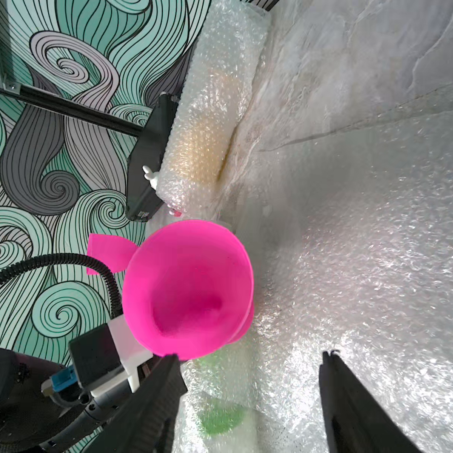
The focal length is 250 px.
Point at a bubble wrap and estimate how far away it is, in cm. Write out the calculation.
Position in the image: (218, 83)
Edges: (181, 97), (242, 115)
Span in pixels = √((242 - 181)² + (115 - 97)²) = 64 px
Physical span ≈ 10.0 cm
Distance from the camera = focal length · physical span / span in pixels = 250 · 10.0 / 64 = 39.1 cm
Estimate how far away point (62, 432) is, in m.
0.219
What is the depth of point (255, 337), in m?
0.336
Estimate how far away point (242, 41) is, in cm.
37.0
